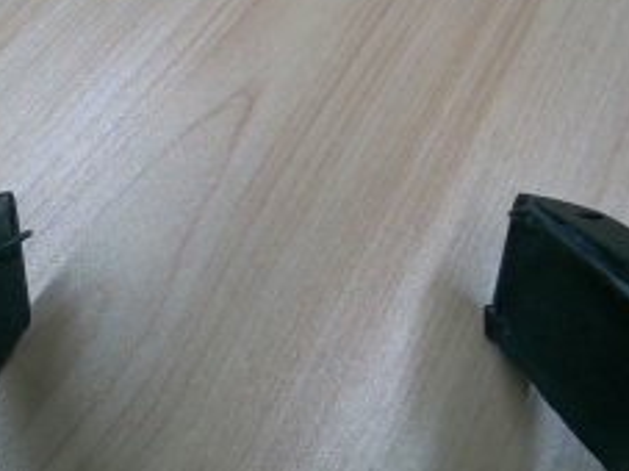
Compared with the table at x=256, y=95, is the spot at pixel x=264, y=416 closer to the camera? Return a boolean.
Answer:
True
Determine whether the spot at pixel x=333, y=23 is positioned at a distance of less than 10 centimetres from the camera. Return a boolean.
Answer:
False
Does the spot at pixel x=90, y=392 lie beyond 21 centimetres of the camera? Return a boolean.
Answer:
False
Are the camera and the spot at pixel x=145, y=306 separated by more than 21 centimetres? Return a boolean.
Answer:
False
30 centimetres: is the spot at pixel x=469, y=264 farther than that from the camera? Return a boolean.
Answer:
False
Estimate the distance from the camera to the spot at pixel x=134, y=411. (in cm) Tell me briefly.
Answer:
I'd estimate 9.1 centimetres.
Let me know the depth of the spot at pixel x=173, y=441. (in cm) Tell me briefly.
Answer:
Estimated at 9.0 centimetres.
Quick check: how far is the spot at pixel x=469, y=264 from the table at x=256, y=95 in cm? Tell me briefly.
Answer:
About 5.1 centimetres.
